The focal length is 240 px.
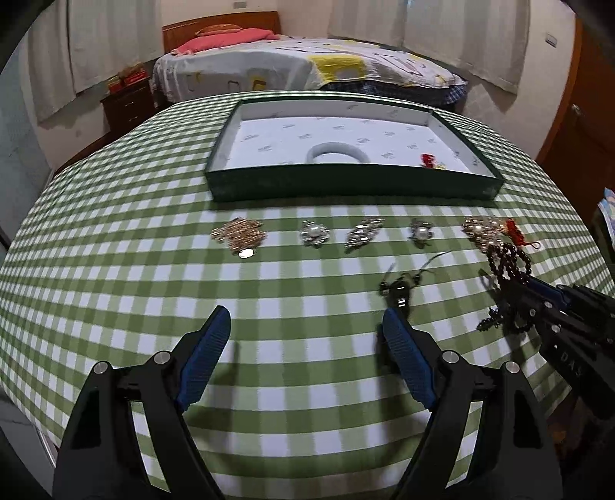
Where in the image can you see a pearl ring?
[421,233]

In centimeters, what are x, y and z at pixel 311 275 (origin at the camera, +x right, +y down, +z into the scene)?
(0.3, 1.9, 16.3)

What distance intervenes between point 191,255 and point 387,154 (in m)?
0.25

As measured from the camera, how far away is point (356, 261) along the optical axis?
17.2 cm

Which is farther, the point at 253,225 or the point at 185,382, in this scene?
the point at 253,225

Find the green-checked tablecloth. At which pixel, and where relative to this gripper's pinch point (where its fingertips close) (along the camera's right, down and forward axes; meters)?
(115, 231), offset (-0.196, -0.052, 0.053)

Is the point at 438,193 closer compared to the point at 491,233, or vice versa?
the point at 491,233

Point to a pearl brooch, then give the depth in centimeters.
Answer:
(315, 235), 18.0 centimeters

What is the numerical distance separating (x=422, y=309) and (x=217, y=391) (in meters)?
0.14

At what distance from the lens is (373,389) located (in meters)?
0.12

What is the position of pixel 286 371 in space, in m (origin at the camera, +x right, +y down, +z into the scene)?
(-0.012, 0.071, 0.123)

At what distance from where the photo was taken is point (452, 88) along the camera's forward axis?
1.04 m

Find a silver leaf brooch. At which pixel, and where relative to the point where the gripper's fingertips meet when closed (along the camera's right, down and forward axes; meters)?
(363, 233), offset (0.045, -0.047, 0.055)

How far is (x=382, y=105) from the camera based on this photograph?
0.33 m

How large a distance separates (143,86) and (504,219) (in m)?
2.31

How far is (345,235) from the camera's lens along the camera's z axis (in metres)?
0.19

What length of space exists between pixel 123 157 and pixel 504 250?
1.667 ft

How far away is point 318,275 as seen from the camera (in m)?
0.16

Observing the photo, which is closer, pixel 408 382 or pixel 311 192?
pixel 408 382

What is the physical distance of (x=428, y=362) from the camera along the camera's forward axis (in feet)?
0.23

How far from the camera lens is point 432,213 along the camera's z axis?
0.21m
